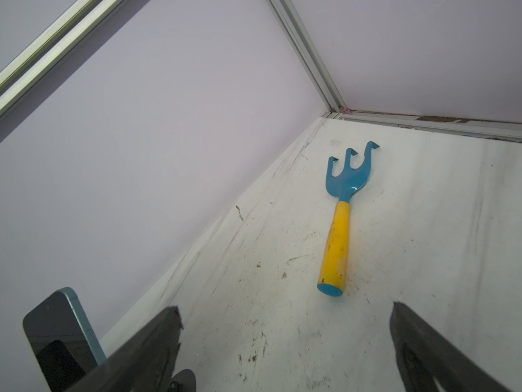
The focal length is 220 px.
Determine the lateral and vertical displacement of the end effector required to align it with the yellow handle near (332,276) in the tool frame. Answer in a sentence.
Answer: In the gripper frame, pointing the fingers straight at the yellow handle near (332,276) calls for a shift of 4.8 centimetres right and 7.6 centimetres down.
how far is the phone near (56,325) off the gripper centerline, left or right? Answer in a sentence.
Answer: With respect to the gripper tips, the lateral displacement of the phone near (56,325) is 21.8 centimetres left.
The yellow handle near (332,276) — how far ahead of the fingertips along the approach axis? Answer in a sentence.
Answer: The fingertips would come level with the yellow handle near (332,276) after a forward move of 9.4 centimetres.
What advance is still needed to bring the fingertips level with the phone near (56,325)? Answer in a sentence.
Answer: Along where the gripper points, the separation between its tips and the phone near (56,325) is 7.1 centimetres.
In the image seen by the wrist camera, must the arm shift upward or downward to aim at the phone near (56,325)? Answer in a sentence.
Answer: In the wrist camera image, pointing straight at the phone near (56,325) requires the gripper to move down.
